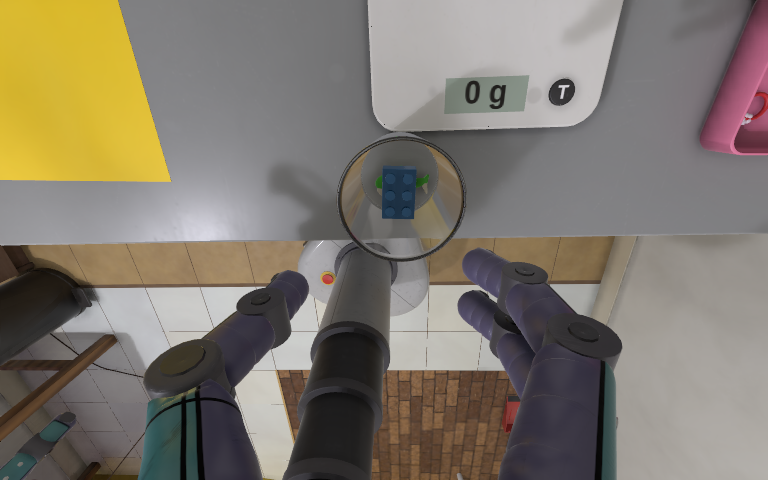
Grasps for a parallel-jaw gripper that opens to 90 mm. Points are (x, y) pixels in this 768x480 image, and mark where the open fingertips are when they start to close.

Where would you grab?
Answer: [[347, 180], [452, 172]]

